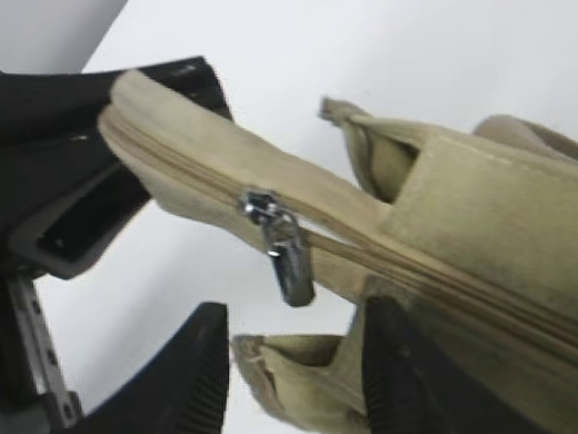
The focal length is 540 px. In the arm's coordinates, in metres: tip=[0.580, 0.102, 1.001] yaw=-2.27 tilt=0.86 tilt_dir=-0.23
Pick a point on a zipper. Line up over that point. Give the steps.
Zipper: at (388, 267)
Going straight down, the gripper lands at: (343, 354)
Offset right in the image ~ 0.015 m
Offset up in the image ~ 0.021 m
Image right, in the arm's axes = (cos(yaw), sin(yaw)) = (cos(-2.27), sin(-2.27)) = (-0.644, -0.765)
Image up, in the arm's axes = (-sin(yaw), cos(yaw)) = (0.765, -0.644)
Move = offset right * image right + offset up * image up = 0.015 * (-0.644, -0.765) + 0.021 * (0.765, -0.644) = (0.006, -0.025) m
New position = tip + move = (0.580, 0.102) + (0.006, -0.025) = (0.586, 0.077) m
Distance to move = sqrt(0.006**2 + (-0.025)**2) = 0.026 m
Lined up already (within 0.02 m)? 0.026 >= 0.02, so no
